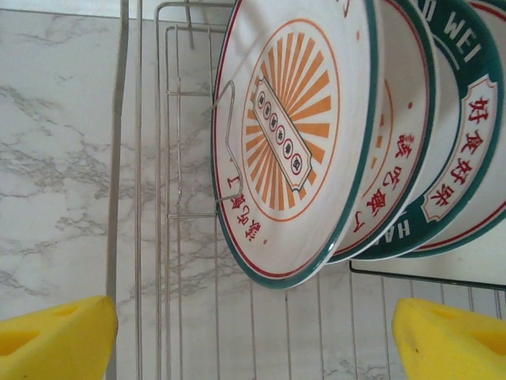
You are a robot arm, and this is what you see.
Q1. To come in line with the gripper, should the dish rack at (x=343, y=308) be moved right or left in this photo?
A1. Left

Q2. in terms of distance from the camera, is the dish rack at (x=343, y=308) farther or closer than the round plate at (x=303, y=62)?
A2. Farther

Q3. Which horizontal direction in the frame should the gripper slide to line up with the round plate at (x=303, y=62)?
A3. Right

Q4. In the image, to move the round plate at (x=303, y=62) to the dish rack at (x=343, y=308), is the direction down or up?
A4. Down

